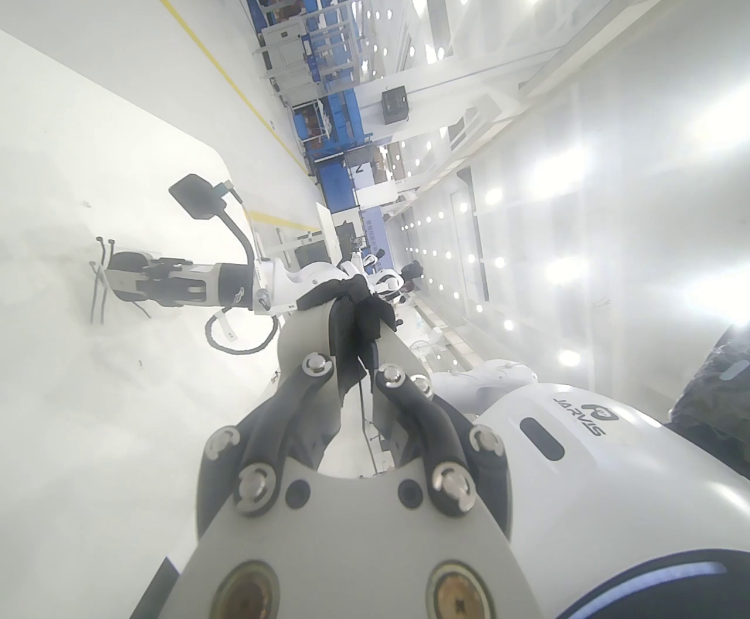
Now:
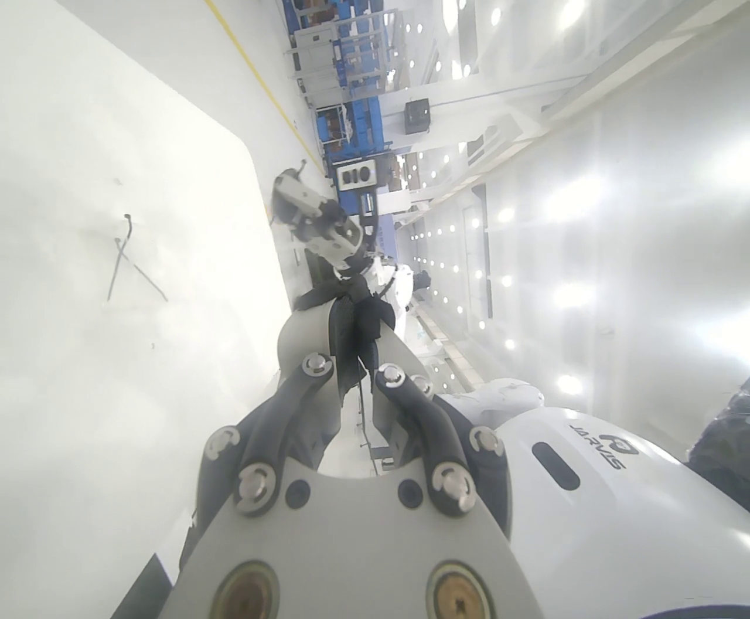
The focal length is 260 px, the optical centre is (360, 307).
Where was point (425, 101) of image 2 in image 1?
[402, 88]
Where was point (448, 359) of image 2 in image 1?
[449, 345]
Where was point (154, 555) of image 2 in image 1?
[166, 559]
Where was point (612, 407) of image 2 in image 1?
[613, 376]
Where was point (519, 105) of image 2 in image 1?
[496, 84]
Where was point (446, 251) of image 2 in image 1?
[437, 239]
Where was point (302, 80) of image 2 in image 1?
[275, 78]
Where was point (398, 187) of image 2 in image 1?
[383, 179]
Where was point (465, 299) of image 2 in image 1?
[460, 284]
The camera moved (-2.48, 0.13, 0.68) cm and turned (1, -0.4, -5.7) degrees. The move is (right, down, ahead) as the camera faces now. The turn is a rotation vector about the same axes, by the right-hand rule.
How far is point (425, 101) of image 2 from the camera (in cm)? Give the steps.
In image 1: (402, 88)
Lens distortion: small
Corrected for the turn = (402, 88) rotated by (-1, 0.4, 5.7) degrees = (424, 101)
Disparity in x = 424 − 425 = -1 px, too small to triangulate
Depth by eye ≈ 492.4 cm
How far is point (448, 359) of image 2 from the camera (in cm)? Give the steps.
In image 1: (449, 345)
Lens distortion: small
Corrected for the turn = (449, 345) rotated by (-1, 0.4, 5.7) degrees = (447, 359)
Disparity in x = 447 − 448 = -1 px, too small to triangulate
Depth by eye ≈ 654.2 cm
